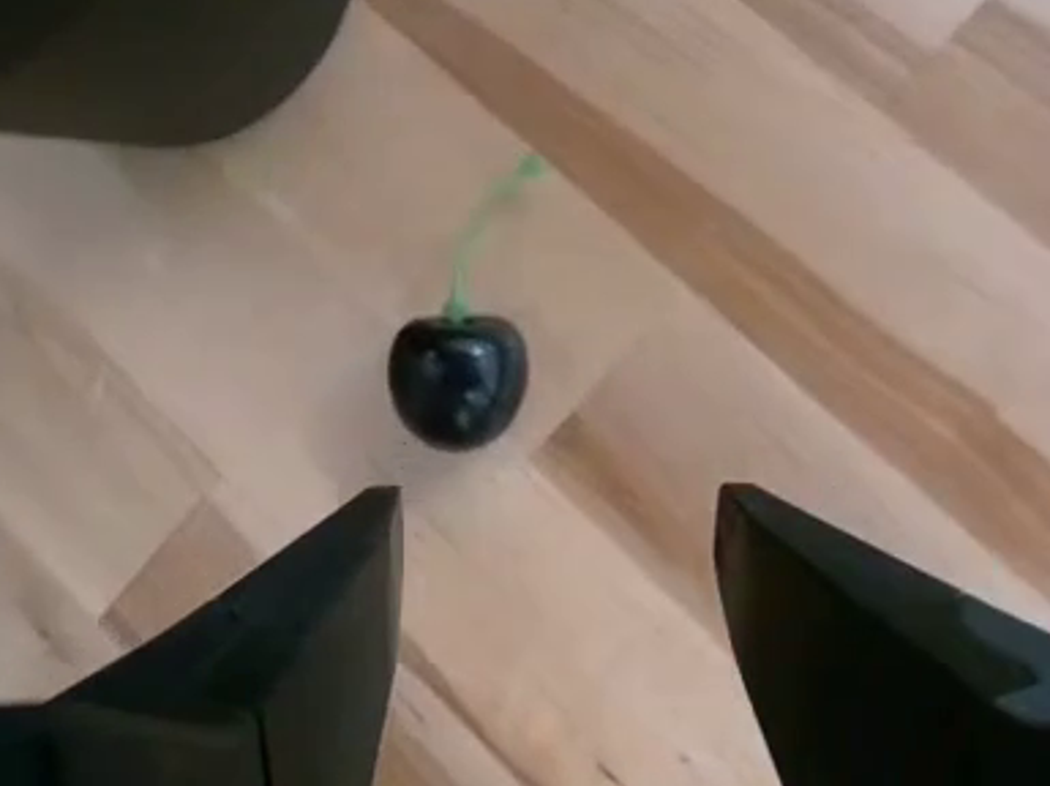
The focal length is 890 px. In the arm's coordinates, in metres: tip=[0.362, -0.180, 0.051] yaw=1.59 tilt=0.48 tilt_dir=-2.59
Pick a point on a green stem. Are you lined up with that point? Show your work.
Green stem: at (456, 298)
Spot straight below the gripper: (622, 483)
Error right in the image ≈ -0.030 m
Error up in the image ≈ 0.035 m
Image right, in the arm's axes = (cos(yaw), sin(yaw)) = (cos(1.59), sin(1.59)) = (-0.019, 1.000)
Image up, in the arm's axes = (-sin(yaw), cos(yaw)) = (-1.000, -0.019)
Move = error right × image right + error up × image up = -0.030 × (-0.019, 1.000) + 0.035 × (-1.000, -0.019) = (-0.034, -0.031) m
Target = tip + move = (0.362, -0.180) + (-0.034, -0.031) = (0.328, -0.211) m
Distance to move = √((-0.034)² + (-0.031)²) = 0.046 m
Lined up (within 0.02 m)? 0.046 ≥ 0.02, so no
